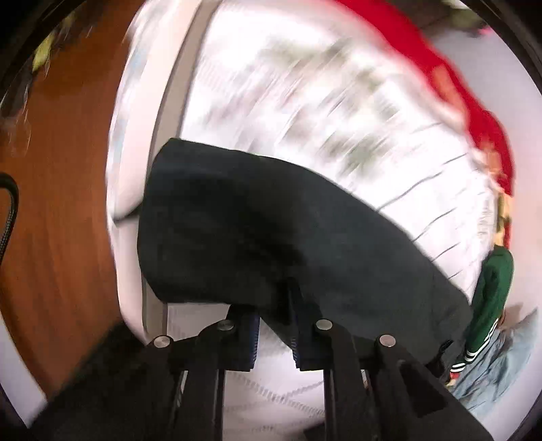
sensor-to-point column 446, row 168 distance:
13.8 cm
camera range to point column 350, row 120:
12.8 cm
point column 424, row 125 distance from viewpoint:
13.2 cm
